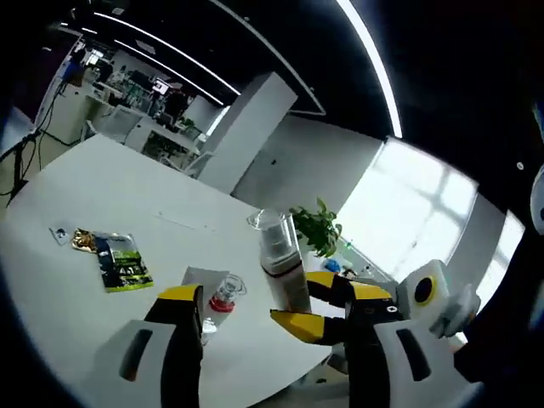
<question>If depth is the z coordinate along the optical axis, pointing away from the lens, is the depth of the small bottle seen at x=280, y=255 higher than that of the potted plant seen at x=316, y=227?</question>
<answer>no</answer>
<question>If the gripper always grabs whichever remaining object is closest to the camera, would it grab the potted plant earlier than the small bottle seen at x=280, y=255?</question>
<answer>no</answer>
